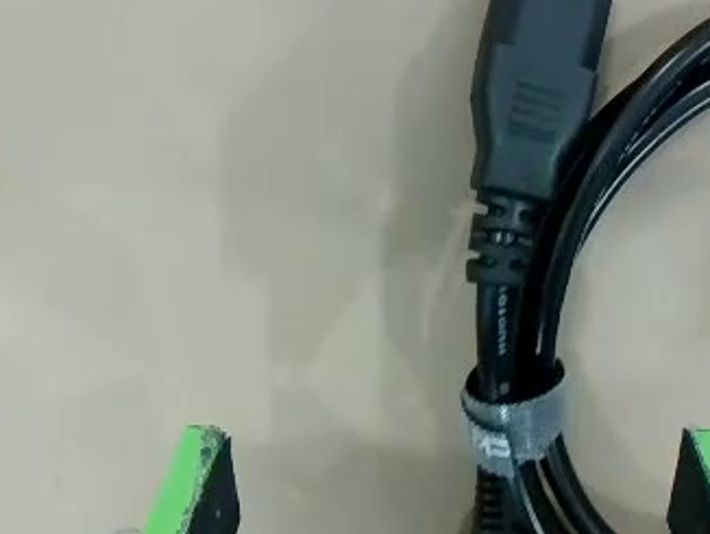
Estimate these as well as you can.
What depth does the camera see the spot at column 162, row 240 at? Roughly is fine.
Approximately 17 centimetres
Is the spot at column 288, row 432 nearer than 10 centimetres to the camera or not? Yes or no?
No
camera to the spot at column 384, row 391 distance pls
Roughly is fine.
Approximately 17 centimetres
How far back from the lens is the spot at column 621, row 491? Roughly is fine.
Approximately 18 centimetres
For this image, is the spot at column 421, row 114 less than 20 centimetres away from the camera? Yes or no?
Yes
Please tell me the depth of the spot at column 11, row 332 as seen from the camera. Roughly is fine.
Approximately 17 centimetres
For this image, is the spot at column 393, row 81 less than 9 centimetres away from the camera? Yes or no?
No
